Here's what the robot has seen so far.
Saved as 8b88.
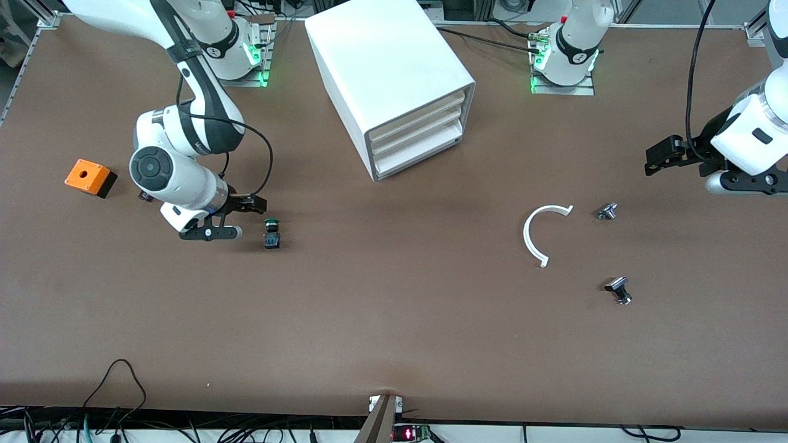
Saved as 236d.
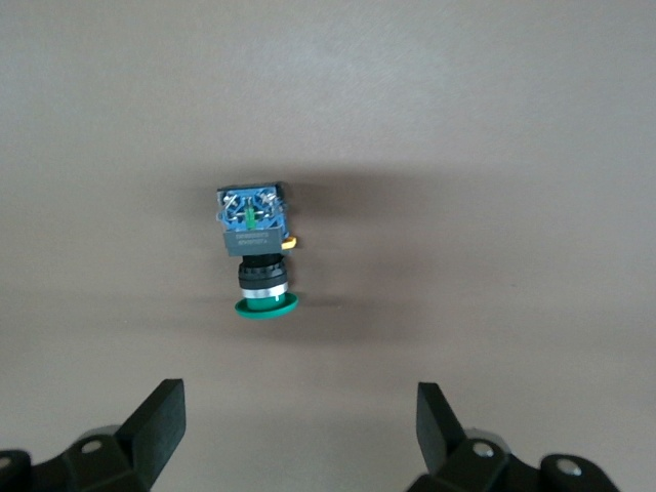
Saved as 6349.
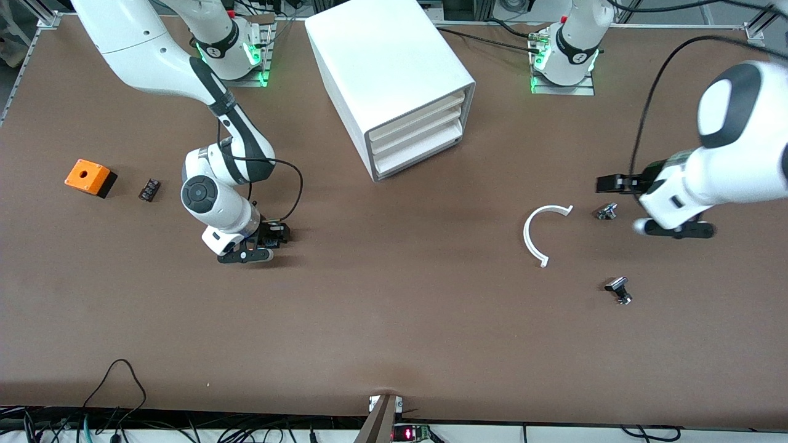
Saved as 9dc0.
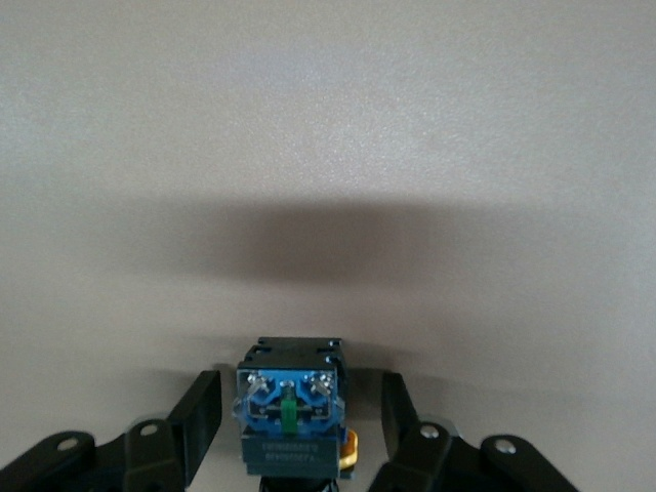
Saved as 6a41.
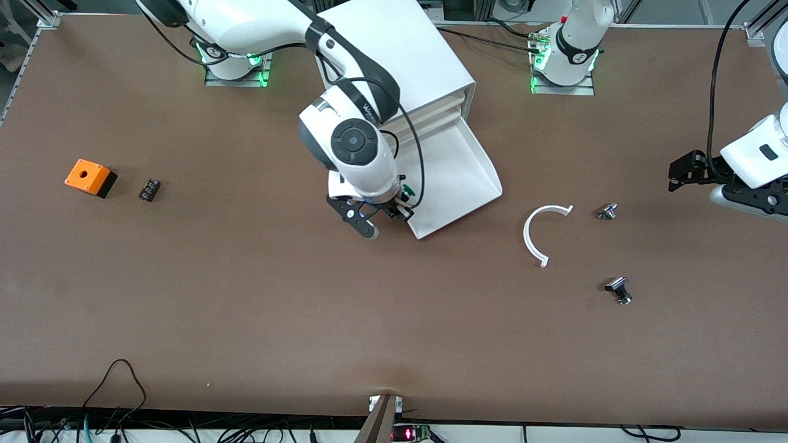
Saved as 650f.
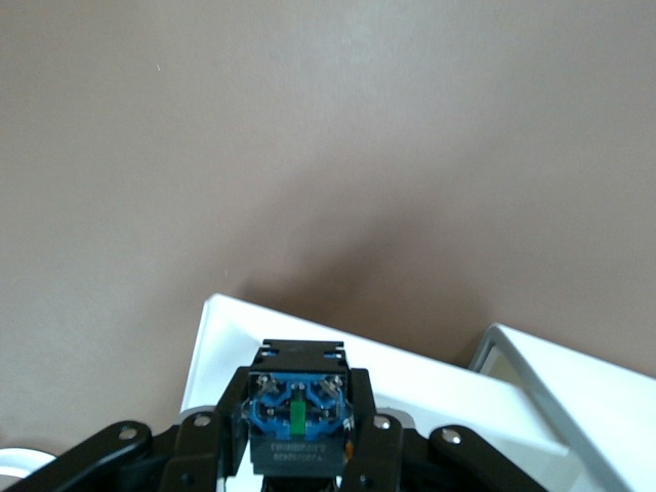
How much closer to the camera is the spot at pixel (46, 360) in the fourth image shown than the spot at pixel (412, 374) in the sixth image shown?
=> 8 centimetres
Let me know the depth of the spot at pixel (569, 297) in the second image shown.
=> 26 centimetres
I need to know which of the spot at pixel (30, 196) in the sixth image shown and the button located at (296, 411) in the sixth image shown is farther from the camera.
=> The spot at pixel (30, 196) in the sixth image shown
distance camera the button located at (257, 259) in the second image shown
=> 23 centimetres
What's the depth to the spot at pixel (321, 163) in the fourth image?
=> 14 centimetres
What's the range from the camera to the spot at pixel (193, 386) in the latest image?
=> 28 centimetres
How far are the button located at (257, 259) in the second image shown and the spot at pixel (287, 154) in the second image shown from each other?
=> 7 centimetres
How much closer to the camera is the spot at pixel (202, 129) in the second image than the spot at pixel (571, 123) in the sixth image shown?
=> 6 centimetres
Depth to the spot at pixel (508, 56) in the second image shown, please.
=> 22 centimetres
